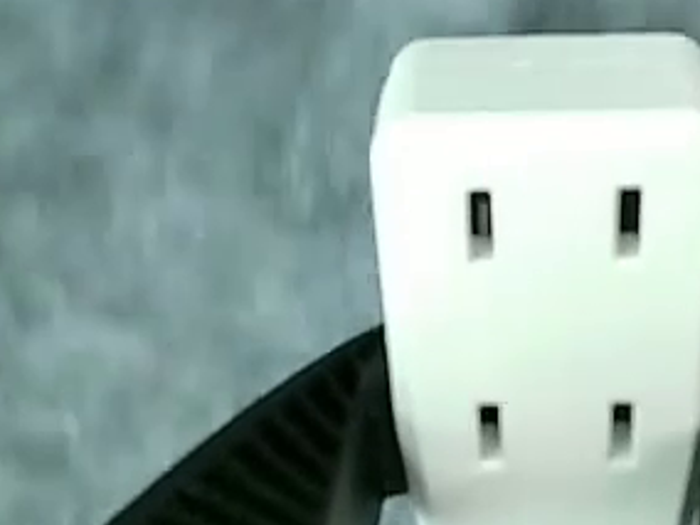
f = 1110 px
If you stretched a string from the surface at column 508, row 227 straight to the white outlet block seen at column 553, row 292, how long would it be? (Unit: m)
They're about 0.008 meters apart.
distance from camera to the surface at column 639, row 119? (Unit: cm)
Its depth is about 9.0 centimeters.
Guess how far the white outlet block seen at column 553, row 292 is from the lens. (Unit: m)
About 0.099 meters from the camera.
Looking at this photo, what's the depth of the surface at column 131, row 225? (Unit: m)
0.125 meters from the camera.
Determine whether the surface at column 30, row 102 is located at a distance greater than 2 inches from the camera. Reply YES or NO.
YES.
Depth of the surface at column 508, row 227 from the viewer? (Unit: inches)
Estimated at 3.8 inches.
